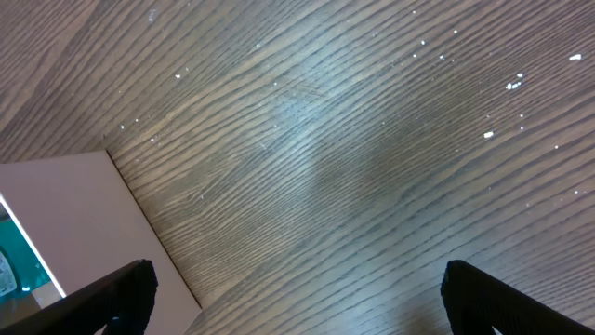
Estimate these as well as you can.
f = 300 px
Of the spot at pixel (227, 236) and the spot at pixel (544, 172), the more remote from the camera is the spot at pixel (227, 236).
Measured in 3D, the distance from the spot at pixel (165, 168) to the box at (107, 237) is 7.6 cm.
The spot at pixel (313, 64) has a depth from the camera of 24.5 cm.
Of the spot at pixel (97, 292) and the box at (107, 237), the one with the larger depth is the box at (107, 237).
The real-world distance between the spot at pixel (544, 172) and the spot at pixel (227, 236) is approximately 26.7 cm.
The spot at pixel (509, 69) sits 21.9 cm from the camera.
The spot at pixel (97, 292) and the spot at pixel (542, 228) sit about 29.0 cm from each other.
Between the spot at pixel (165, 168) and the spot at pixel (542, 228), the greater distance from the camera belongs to the spot at pixel (165, 168).
